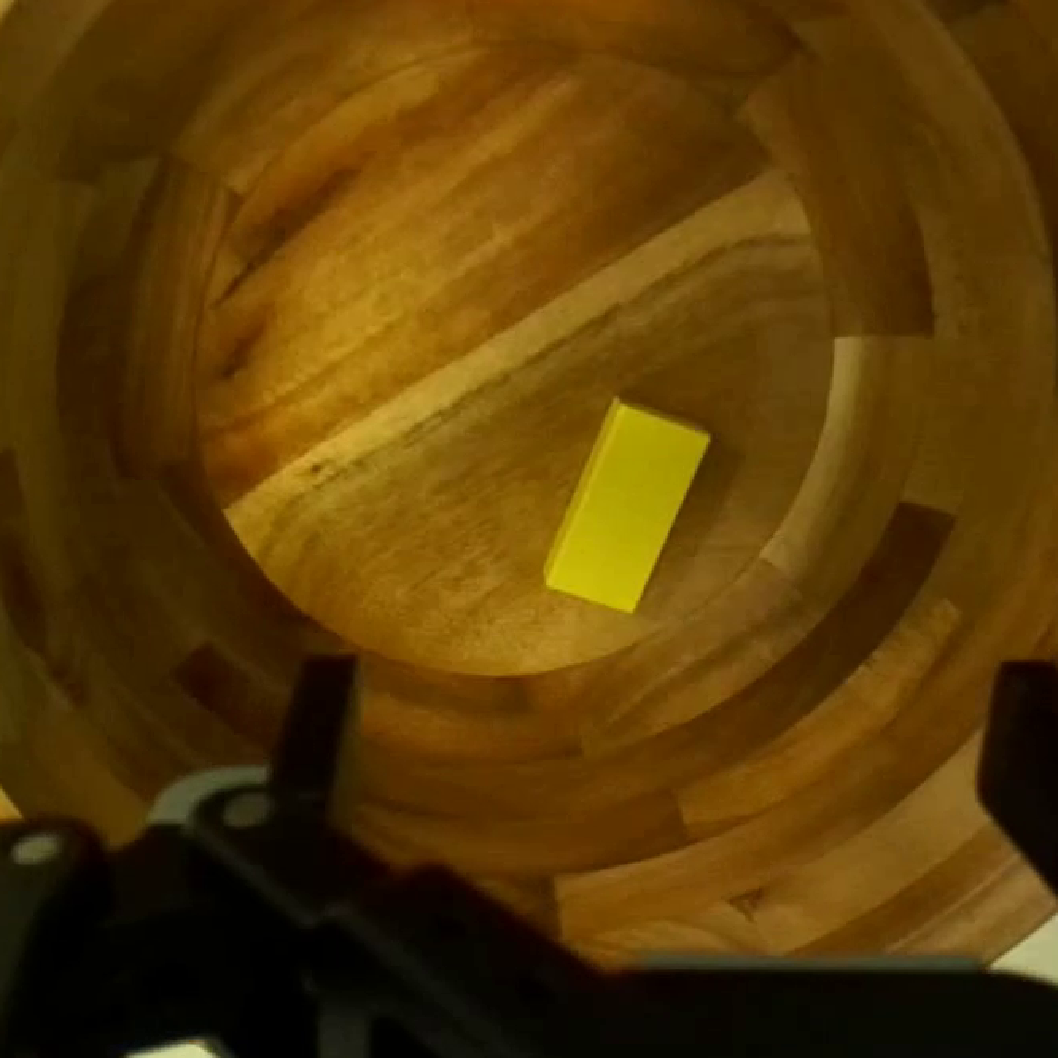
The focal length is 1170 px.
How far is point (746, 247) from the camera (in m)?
0.331
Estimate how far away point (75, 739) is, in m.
0.278
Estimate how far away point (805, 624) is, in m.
0.351
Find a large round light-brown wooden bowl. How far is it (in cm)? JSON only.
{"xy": [253, 260], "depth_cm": 32.3}
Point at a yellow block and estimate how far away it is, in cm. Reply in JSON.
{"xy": [649, 451], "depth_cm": 33.9}
